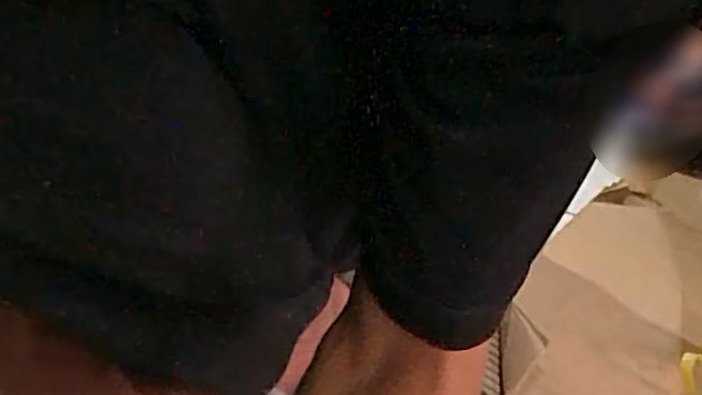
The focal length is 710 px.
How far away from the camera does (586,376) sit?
46.2 cm

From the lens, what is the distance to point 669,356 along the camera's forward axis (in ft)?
1.603

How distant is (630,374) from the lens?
1.538ft

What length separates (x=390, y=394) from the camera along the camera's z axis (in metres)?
0.266

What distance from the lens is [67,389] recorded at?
332 millimetres

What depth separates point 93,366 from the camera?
0.336 metres

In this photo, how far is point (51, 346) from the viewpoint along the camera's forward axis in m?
0.340
